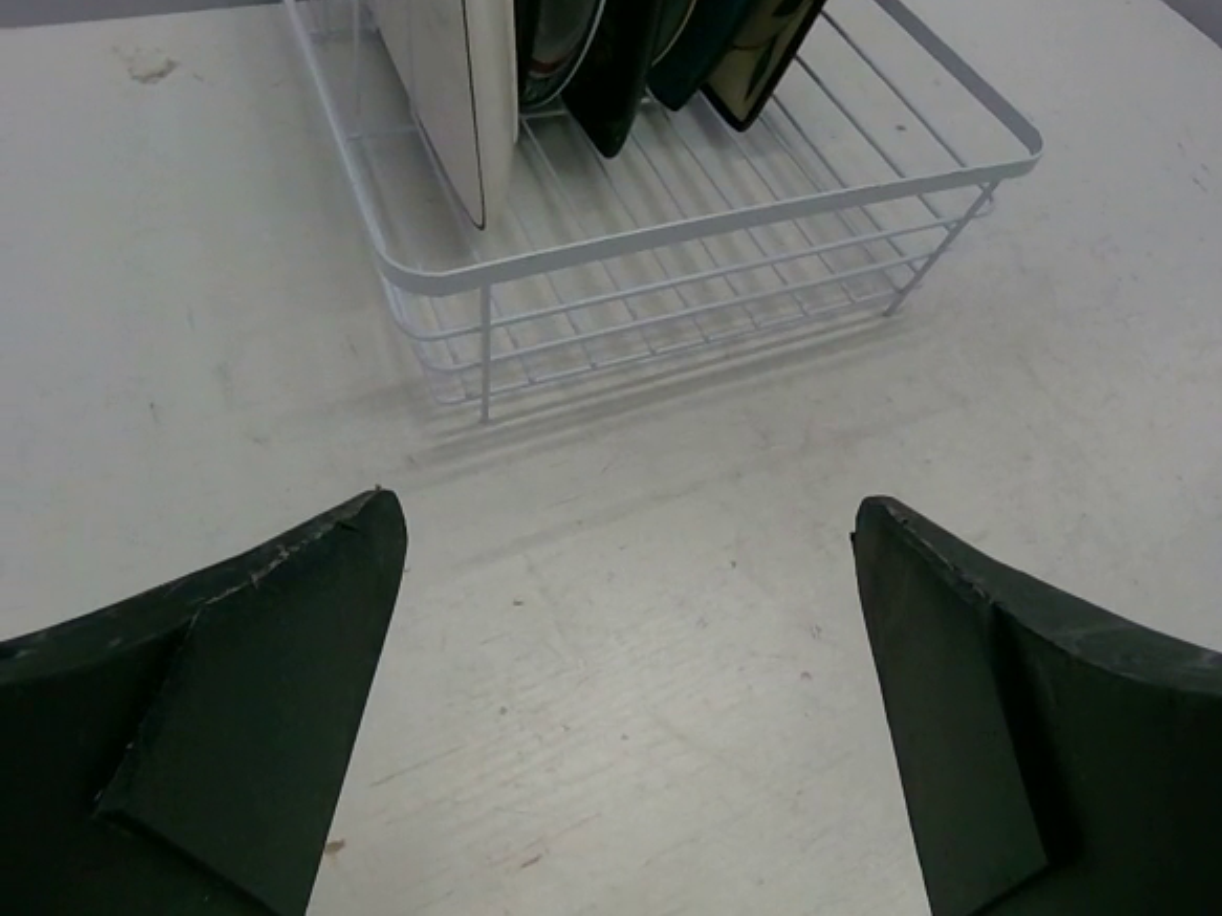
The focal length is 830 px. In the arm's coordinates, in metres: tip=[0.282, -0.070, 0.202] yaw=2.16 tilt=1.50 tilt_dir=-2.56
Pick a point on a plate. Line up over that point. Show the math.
Plate: pixel (747, 97)
Where the gripper would land: (547, 762)
Offset right in the image ≈ 0.085 m
Offset up in the image ≈ 0.374 m
Image right, in the arm's axes = (cos(yaw), sin(yaw)) = (cos(2.16), sin(2.16)) = (-0.556, 0.831)
Image up, in the arm's axes = (-sin(yaw), cos(yaw)) = (-0.831, -0.556)
Move = offset right * image right + offset up * image up = 0.085 * (-0.556, 0.831) + 0.374 * (-0.831, -0.556) = (-0.358, -0.137) m
Goal = tip + move = (0.282, -0.070) + (-0.358, -0.137) = (-0.076, -0.207) m
Length of the move = sqrt((-0.358)^2 + (-0.137)^2) = 0.383 m
Lined up to begin with (within 0.02 m)? 0.383 >= 0.02, so no
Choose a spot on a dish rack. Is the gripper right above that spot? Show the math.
Dish rack: pixel (705, 281)
Where the gripper would land: (547, 762)
Offset right in the image ≈ 0.064 m
Offset up in the image ≈ 0.253 m
Image right, in the arm's axes = (cos(yaw), sin(yaw)) = (cos(2.16), sin(2.16)) = (-0.556, 0.831)
Image up, in the arm's axes = (-sin(yaw), cos(yaw)) = (-0.831, -0.556)
Move = offset right * image right + offset up * image up = 0.064 * (-0.556, 0.831) + 0.253 * (-0.831, -0.556) = (-0.246, -0.087) m
Goal = tip + move = (0.282, -0.070) + (-0.246, -0.087) = (0.036, -0.157) m
Length of the move = sqrt((-0.246)^2 + (-0.087)^2) = 0.261 m
Lined up (within 0.02 m)? 0.261 >= 0.02, so no
